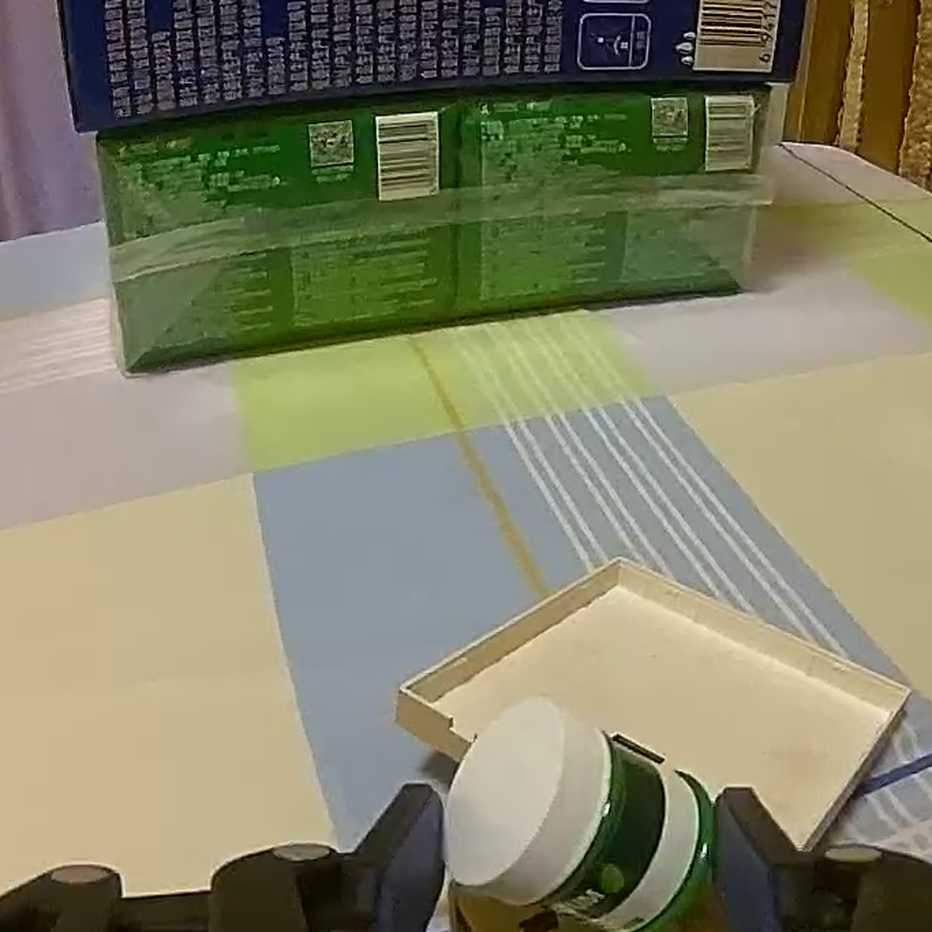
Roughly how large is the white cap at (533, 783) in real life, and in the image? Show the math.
Actual size ≈ 2.8 cm
Endpoints: (490, 894), (563, 710)
Size in pixels = sqrt((563 - 490)^2 + (894 - 710)^2) = 198 px
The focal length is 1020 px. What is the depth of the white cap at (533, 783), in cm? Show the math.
Depth = focal length * actual size / size in pixels = 1020 * 2.8 / 198 = 14.4 cm
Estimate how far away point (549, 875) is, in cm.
13.9
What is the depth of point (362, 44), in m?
0.313
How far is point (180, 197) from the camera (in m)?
0.321
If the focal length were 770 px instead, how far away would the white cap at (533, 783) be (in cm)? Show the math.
Depth = focal length * actual size / size in pixels = 770 * 2.8 / 198 = 10.9 cm
